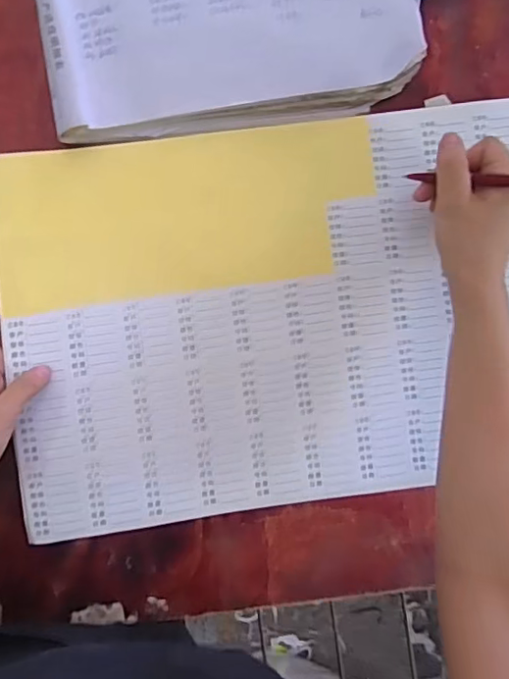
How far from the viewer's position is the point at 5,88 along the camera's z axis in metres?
0.40

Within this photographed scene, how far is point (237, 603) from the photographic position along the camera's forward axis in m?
0.49

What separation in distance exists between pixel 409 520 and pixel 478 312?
0.20 meters

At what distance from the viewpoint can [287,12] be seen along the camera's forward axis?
0.41 m

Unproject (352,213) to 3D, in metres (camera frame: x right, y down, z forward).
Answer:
(0.081, -0.106, 0.451)

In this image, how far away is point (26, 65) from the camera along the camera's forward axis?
399mm

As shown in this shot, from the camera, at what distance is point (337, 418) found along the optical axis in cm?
47.2

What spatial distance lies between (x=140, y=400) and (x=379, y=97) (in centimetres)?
31.7

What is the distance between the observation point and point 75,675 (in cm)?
29.5

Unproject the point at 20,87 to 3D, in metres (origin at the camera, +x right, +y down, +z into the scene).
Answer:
(-0.189, -0.203, 0.403)

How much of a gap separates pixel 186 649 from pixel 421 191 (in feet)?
1.14

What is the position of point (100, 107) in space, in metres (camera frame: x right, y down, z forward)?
(-0.120, -0.181, 0.398)

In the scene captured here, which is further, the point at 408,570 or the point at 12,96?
the point at 408,570

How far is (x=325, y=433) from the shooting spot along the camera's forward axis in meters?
0.47

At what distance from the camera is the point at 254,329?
454mm

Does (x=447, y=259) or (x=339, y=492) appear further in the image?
(x=339, y=492)

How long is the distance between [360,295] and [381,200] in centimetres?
8.1

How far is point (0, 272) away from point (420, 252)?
34.2cm

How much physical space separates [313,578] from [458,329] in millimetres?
241

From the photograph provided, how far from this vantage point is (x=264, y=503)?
47.1 cm

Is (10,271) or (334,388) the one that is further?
(334,388)
